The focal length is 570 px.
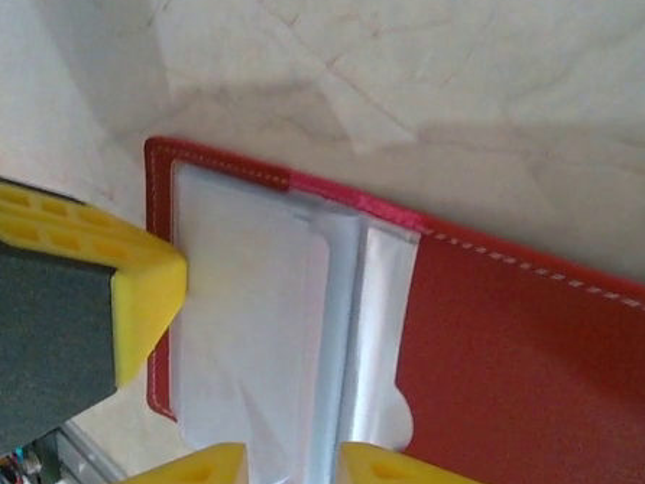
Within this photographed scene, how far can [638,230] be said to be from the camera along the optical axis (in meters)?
0.102

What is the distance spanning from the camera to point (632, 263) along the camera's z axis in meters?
0.104

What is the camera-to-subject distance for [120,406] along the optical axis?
10.14 inches

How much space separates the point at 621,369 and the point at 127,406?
0.213 metres

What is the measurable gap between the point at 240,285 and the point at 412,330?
2.09 inches

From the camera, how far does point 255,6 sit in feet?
0.464

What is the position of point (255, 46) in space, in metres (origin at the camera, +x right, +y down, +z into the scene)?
(-0.017, -0.050, 0.145)

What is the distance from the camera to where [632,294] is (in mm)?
102

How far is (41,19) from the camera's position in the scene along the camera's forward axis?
207 mm

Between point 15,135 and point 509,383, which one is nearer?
point 509,383

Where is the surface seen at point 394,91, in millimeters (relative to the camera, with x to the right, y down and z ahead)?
(15, -32, 124)

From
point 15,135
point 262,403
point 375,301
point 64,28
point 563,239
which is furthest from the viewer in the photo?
point 15,135

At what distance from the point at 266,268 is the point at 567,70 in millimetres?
84

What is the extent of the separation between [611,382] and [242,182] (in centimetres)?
9.7

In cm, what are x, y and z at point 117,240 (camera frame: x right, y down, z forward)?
(-5.8, 0.0, 15.7)

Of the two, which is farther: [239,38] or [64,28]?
[64,28]

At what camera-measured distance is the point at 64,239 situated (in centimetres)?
14.4

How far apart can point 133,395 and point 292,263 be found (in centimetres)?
14.2

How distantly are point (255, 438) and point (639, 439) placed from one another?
4.16 inches

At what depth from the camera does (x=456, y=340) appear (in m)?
0.123

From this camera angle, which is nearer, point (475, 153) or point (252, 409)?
point (475, 153)

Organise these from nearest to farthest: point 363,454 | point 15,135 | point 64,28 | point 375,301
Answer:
point 363,454 → point 375,301 → point 64,28 → point 15,135

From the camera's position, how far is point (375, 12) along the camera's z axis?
0.121 m
